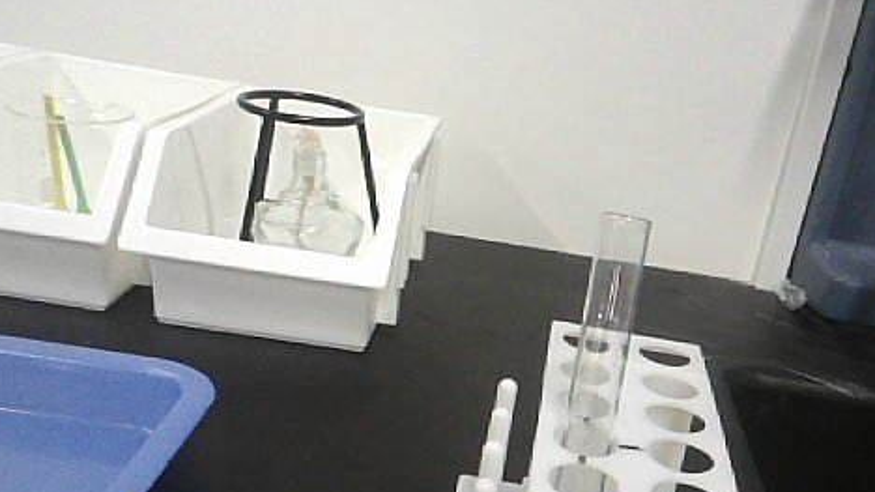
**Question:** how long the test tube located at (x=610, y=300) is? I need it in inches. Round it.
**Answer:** 3 in

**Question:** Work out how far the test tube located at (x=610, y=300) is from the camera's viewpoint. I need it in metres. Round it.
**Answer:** 0.34 m

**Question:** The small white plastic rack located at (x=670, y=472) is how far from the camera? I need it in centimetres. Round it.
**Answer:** 31 cm

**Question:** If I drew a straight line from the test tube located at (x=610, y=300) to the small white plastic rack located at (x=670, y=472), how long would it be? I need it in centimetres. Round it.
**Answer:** 7 cm

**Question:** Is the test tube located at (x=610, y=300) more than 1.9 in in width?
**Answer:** nope

